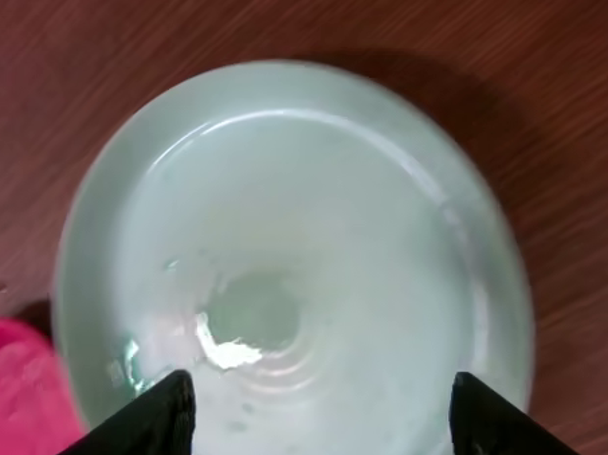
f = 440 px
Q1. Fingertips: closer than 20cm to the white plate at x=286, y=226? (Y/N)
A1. Y.

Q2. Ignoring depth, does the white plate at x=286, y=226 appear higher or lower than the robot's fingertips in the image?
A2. Higher.

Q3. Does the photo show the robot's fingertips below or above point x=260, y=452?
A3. Above.

